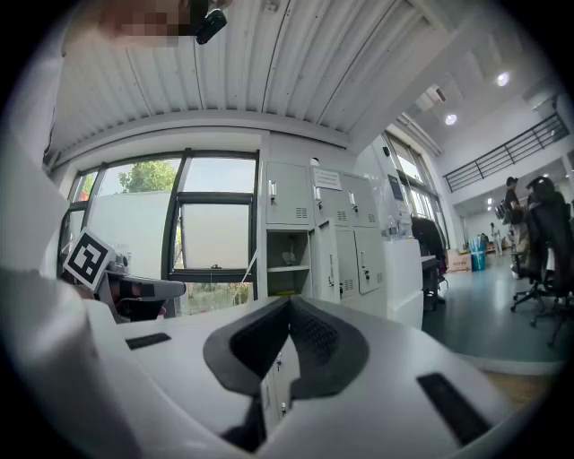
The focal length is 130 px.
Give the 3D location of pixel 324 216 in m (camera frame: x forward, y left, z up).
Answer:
(0.830, -0.215, 0.081)

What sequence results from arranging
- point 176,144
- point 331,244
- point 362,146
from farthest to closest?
1. point 362,146
2. point 176,144
3. point 331,244

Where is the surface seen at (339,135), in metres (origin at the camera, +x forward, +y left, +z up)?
(1.627, -0.700, 1.323)

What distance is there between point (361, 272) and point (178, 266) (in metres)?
1.719

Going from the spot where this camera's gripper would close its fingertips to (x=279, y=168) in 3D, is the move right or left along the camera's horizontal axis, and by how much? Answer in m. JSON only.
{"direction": "left", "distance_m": 0.060}

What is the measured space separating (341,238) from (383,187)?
2.923 feet

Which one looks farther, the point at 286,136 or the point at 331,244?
the point at 286,136

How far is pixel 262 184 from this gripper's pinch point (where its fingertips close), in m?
0.751

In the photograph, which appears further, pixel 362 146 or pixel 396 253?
pixel 362 146

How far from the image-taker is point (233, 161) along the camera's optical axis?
5.161 feet

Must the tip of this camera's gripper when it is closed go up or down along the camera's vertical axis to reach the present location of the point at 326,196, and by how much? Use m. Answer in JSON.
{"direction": "up", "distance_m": 0.271}

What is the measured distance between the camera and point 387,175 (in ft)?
6.261

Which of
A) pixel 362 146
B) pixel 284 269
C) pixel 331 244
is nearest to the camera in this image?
pixel 331 244

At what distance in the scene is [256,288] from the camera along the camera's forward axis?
1.235m

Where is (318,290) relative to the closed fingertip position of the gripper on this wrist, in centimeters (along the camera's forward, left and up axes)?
(51.9, -15.0, -24.9)

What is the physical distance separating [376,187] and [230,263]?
66.79 inches

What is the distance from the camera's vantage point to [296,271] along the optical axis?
103.1 centimetres

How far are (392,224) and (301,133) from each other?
1.464m

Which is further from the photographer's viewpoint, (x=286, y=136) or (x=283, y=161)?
(x=286, y=136)

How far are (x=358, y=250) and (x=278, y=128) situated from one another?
1584 millimetres

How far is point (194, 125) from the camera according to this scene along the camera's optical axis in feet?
3.732

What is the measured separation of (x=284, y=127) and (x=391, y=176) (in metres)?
1.919

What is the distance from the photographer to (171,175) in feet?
4.279

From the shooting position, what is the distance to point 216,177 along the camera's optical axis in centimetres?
147.6

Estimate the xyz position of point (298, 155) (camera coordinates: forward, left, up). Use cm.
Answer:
(146.6, -9.9, 86.5)

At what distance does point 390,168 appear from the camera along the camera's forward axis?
2004mm

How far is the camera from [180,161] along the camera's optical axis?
1.279m
